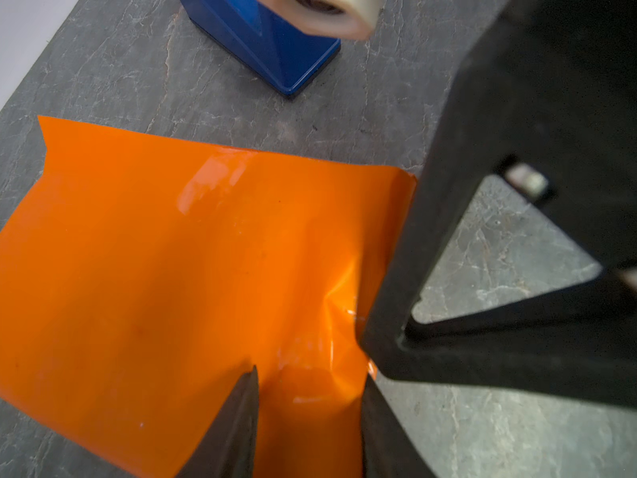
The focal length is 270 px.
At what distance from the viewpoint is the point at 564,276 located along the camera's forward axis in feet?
0.531

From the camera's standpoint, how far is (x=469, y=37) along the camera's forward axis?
0.681 ft

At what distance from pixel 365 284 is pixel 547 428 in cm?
13.7

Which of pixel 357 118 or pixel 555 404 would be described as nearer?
pixel 555 404

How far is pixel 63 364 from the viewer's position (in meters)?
0.110

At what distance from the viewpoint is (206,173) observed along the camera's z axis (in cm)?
12.2

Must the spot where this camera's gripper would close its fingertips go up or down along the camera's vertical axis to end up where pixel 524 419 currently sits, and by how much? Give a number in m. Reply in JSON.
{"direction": "down", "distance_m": 0.037}

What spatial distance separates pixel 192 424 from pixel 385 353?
0.072 metres

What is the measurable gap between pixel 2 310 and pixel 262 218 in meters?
0.139

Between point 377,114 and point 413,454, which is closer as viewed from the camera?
point 413,454

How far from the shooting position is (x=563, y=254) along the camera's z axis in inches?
6.48

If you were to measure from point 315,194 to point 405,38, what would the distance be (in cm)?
18.5

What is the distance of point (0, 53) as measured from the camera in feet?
0.889

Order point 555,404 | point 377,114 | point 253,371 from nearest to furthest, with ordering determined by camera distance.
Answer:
1. point 253,371
2. point 555,404
3. point 377,114

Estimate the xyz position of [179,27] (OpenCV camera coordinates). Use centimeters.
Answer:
(-14.1, -20.0, 25.9)

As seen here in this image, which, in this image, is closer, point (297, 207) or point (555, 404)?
point (297, 207)

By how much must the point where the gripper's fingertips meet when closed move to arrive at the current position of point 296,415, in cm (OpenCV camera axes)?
(0.1, 0.1, -1.2)

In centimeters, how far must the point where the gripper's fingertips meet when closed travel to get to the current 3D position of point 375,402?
2.9

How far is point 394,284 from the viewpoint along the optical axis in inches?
2.94

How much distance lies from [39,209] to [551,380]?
21.7 cm

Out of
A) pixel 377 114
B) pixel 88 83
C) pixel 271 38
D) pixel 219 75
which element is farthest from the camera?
pixel 88 83

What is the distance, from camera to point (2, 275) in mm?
127

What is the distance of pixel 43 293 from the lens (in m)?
0.121

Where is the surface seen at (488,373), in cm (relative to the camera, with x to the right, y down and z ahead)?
(3.9, 2.9, 6.6)

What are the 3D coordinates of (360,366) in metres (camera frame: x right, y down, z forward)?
(0.013, 0.038, 0.087)

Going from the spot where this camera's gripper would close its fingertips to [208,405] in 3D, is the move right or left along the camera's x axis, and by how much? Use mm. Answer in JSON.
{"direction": "left", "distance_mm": 32}

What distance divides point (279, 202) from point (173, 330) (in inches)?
2.52
